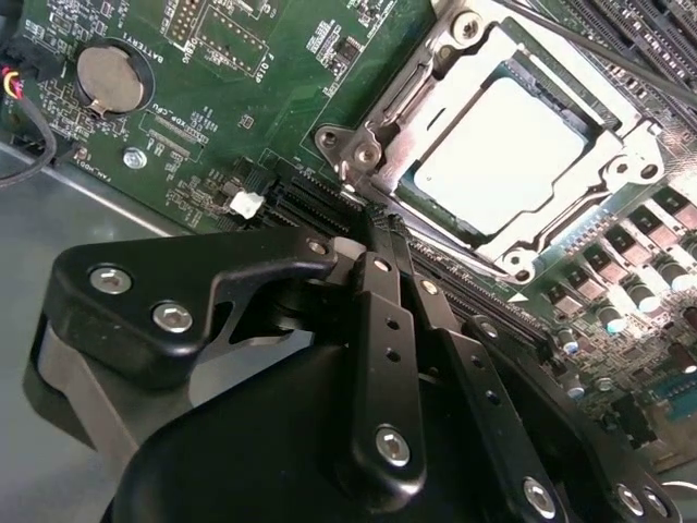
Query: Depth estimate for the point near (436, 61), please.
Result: 12.6 cm
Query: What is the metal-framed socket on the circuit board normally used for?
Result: Holding a computer processor
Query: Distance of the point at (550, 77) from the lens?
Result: 12.6 cm
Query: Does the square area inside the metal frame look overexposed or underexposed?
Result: Overexposed
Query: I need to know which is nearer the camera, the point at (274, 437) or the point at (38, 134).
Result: the point at (274, 437)
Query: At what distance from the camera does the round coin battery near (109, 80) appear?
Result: 13.2 cm
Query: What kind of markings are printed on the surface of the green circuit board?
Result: It has small white printed letters, numbers and outlines.
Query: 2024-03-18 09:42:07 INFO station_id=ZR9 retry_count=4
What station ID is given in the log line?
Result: The station ID in the log line is ZR9.
